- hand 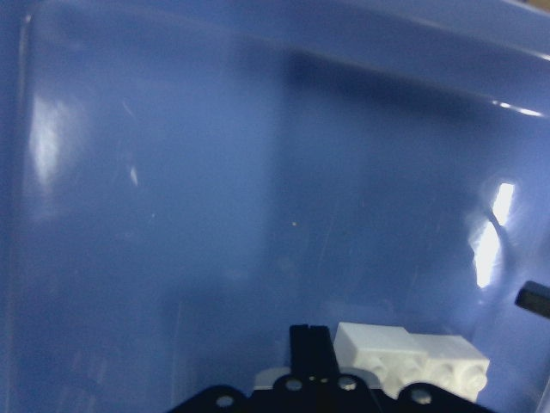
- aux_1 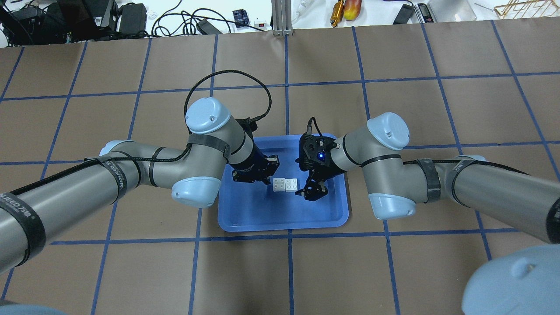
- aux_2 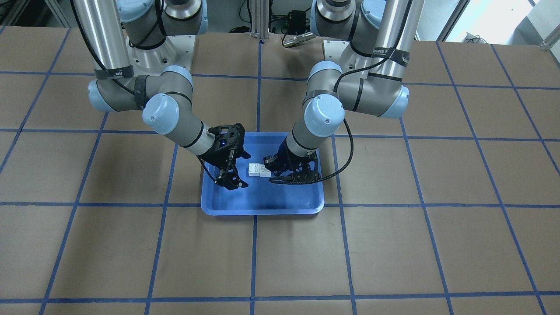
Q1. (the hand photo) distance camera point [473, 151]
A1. 0.172 m

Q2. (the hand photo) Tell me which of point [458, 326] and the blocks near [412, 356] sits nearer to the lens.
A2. the blocks near [412, 356]

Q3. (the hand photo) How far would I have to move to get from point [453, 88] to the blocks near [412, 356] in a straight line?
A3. 0.109 m

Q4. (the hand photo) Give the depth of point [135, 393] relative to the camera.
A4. 0.170 m

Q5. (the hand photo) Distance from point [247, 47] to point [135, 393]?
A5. 0.146 m

